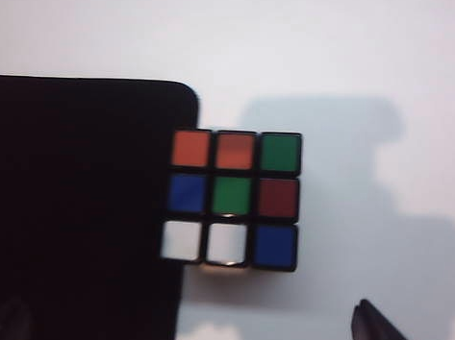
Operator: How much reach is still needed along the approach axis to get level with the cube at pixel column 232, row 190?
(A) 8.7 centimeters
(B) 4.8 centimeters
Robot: A
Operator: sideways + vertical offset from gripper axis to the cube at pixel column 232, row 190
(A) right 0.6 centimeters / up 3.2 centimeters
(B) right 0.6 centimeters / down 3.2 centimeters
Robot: B
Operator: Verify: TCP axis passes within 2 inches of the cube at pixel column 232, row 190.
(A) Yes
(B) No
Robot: A
